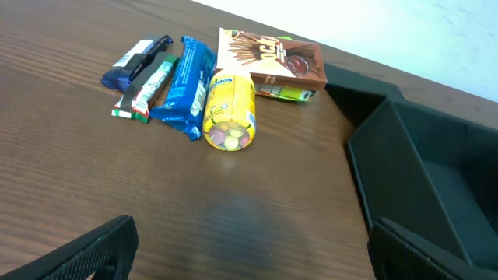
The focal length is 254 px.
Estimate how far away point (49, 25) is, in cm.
34.5
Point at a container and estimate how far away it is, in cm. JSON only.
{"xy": [436, 155], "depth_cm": 36.0}
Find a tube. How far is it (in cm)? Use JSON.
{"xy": [228, 116], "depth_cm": 25.4}
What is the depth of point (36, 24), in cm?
33.8
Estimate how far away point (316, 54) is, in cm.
35.3
